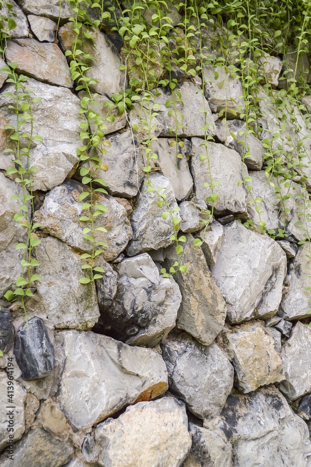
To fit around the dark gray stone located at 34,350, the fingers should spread 0.14 m.
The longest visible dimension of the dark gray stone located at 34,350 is 0.21 m.
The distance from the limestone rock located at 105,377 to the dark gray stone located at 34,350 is 0.28 m.
